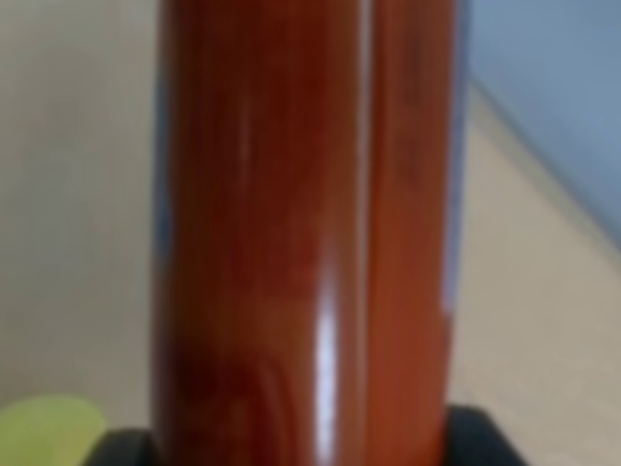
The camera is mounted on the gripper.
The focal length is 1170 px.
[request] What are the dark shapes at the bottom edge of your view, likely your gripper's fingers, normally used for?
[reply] Gripping and holding objects.
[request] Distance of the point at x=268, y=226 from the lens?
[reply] The camera is 0.093 m from the point at x=268, y=226.
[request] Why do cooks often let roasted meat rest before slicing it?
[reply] So it keeps more of its juices.
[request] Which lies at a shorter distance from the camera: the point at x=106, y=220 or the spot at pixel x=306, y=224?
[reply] The spot at pixel x=306, y=224 is closer.
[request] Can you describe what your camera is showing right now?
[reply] A shiny, reddish-brown cylindrical object fills the middle of the view, very close and blurry. Behind it is a beige surface, with a blue-grey area at the top right and a rounded yellow-green shape at the bottom left. Dark shapes, probably my gripper's fingers, are at the bottom on either side of the object.
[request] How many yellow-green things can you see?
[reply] Just one.
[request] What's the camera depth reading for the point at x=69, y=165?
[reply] The point at x=69, y=165 sits about 0.432 m away.
